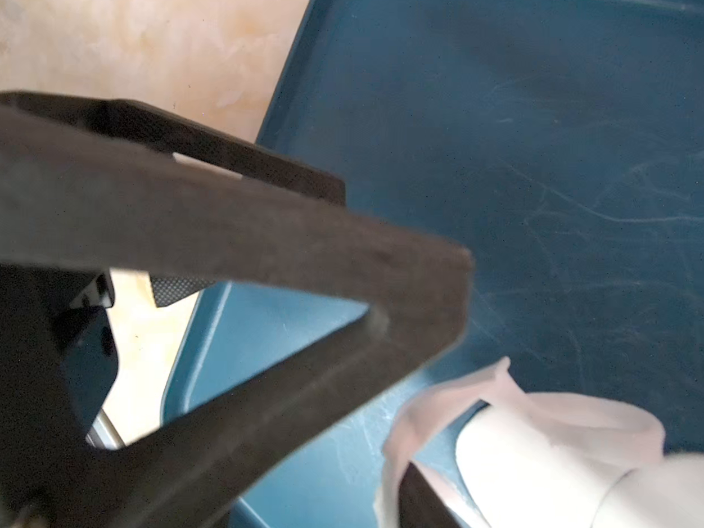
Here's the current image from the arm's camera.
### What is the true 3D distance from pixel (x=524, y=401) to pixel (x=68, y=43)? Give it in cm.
Roughly 35.2cm.

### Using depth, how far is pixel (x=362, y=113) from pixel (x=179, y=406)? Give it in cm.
Roughly 17.5cm.

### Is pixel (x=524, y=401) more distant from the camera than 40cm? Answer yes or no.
No.

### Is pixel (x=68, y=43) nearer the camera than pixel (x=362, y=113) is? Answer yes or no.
No.

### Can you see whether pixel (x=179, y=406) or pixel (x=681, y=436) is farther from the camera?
Pixel (x=179, y=406).

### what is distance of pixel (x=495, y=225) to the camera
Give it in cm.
Roughly 15.5cm.

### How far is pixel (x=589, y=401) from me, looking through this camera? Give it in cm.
Roughly 14.1cm.

